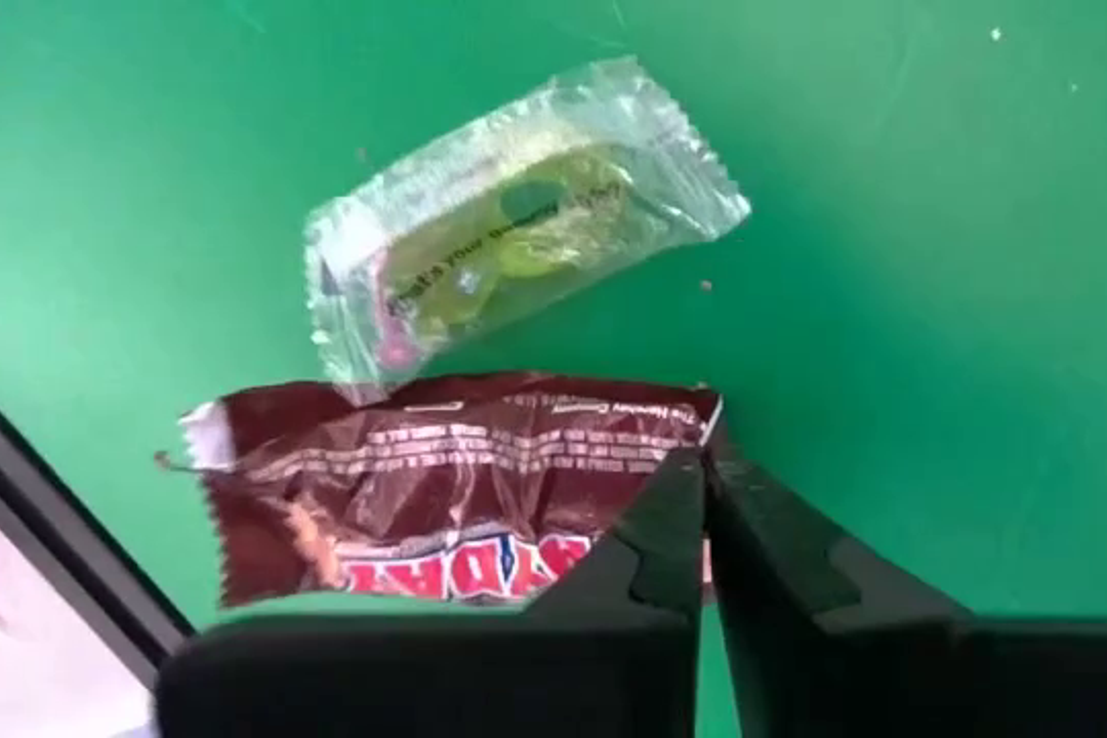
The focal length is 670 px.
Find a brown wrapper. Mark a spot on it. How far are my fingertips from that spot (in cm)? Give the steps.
Where the fingertips would meet: at (706, 478), depth ≈ 10.9 cm
Brown wrapper: at (443, 493), depth ≈ 12.4 cm
Forward = object depth − fingertip depth = 12.4 − 10.9 = 1.5 cm
Right of the fingertips ≈ -4.8 cm
Down from the fingertips ≈ 0.5 cm
Total distance = √(forward² + right² + down²) = √(1.5² + (-4.8)² + 0.5²) = 5.1 cm
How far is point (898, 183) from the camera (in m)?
0.112
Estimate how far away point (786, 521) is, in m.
0.076
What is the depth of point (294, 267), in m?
0.134
